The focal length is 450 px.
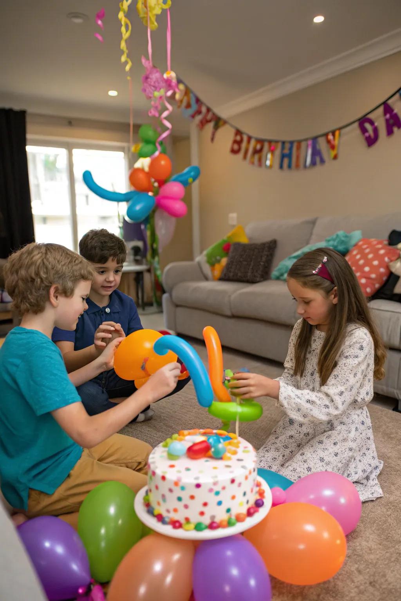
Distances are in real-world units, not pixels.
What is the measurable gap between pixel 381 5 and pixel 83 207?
12.8 ft

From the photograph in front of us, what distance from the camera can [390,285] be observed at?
248cm

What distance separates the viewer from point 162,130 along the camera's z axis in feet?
18.4

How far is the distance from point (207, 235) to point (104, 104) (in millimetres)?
1962

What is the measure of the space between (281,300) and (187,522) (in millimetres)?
2054

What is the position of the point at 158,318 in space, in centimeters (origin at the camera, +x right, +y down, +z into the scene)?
(-48, 20, 501)

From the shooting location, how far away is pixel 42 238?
5.50 meters

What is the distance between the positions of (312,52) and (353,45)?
0.32 meters

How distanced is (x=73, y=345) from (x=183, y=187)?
104 inches

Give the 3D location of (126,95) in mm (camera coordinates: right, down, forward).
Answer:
(-809, -2248, 4906)

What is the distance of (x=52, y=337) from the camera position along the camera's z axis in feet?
5.71

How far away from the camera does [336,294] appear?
58.5 inches

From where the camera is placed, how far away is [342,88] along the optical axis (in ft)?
12.5

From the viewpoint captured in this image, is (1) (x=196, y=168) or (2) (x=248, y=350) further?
(1) (x=196, y=168)

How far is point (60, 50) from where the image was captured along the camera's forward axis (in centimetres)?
364

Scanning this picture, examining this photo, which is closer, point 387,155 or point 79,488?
point 79,488

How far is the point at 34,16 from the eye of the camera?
120 inches

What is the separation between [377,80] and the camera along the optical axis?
11.6 feet

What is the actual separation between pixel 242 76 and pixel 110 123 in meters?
2.15

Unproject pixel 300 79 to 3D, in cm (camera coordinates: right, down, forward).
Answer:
(92, -204, 412)

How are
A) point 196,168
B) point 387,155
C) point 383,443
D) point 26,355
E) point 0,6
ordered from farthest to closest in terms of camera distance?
1. point 196,168
2. point 387,155
3. point 0,6
4. point 383,443
5. point 26,355

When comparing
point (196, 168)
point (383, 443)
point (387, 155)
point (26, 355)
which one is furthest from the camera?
point (196, 168)

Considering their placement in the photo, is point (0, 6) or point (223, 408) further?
point (0, 6)
